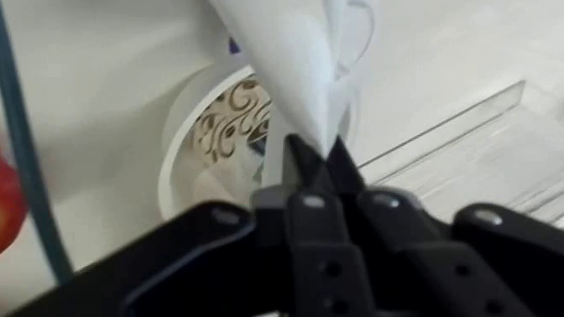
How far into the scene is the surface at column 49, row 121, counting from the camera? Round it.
~35 cm
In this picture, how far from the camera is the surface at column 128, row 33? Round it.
~35 cm
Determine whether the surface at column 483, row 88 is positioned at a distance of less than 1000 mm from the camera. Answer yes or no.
Yes
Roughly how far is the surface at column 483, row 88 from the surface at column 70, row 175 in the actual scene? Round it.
~41 cm
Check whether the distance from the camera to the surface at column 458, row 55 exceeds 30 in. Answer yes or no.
No
